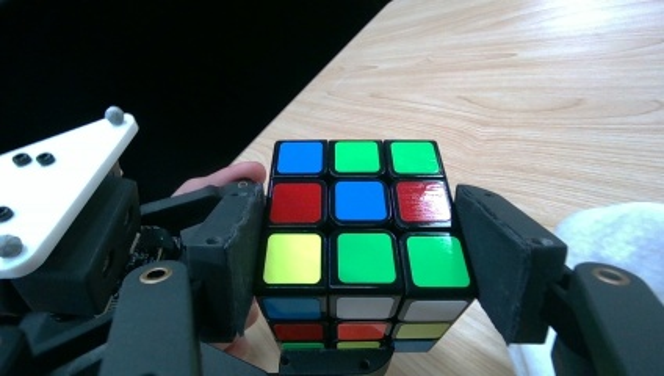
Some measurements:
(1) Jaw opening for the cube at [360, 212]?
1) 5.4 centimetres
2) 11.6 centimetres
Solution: 1
